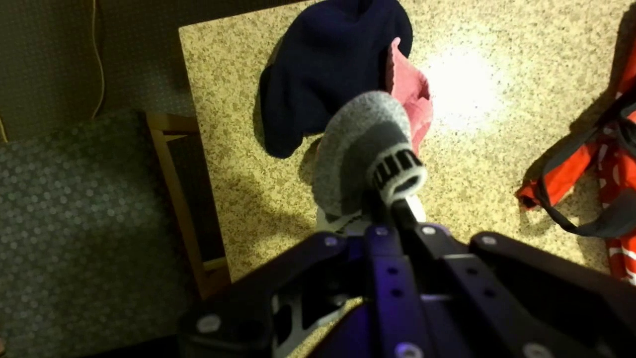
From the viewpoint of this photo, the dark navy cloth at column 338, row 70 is 0.394 meters away.
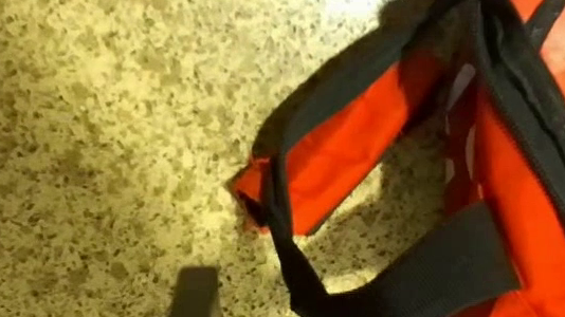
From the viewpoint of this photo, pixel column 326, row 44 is 0.355 meters away.
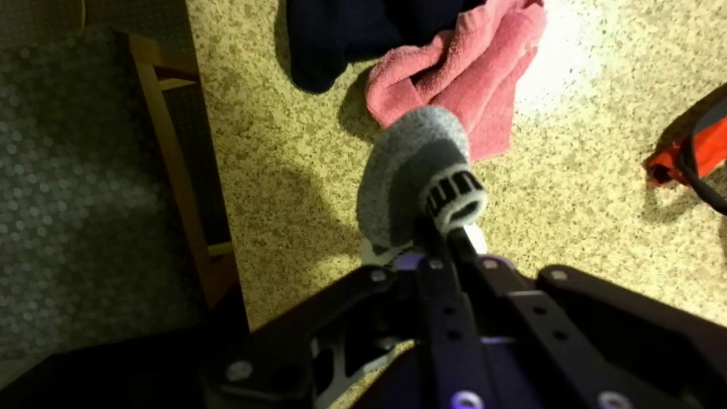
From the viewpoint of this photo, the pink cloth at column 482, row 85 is 0.327 meters away.
